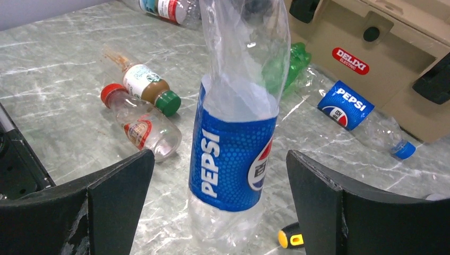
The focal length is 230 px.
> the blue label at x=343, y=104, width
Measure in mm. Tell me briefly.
Looks like 76 millimetres.
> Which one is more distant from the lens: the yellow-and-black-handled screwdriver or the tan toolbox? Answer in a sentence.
The farther one is the tan toolbox.
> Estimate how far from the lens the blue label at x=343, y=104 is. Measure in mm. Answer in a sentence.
The camera is 403 millimetres from the blue label at x=343, y=104.
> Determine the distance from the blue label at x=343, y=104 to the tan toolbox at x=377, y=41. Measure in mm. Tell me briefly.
Roughly 123 millimetres.
